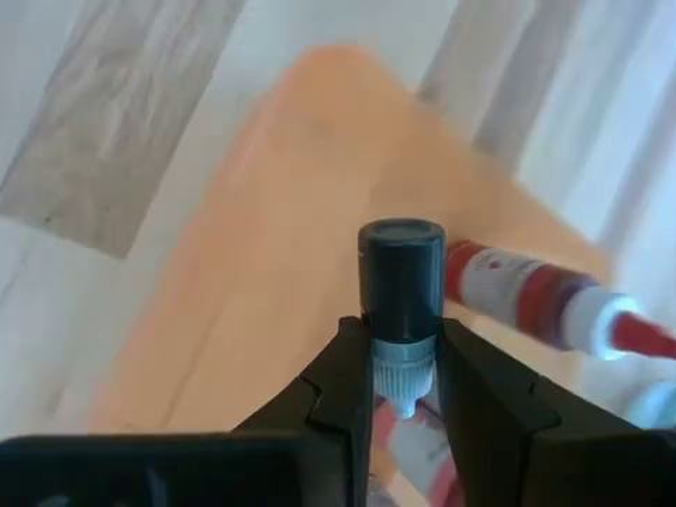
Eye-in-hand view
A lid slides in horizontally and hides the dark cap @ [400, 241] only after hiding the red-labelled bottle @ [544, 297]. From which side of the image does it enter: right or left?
Right.
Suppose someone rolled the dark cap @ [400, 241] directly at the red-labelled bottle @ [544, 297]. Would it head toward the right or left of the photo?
Right.
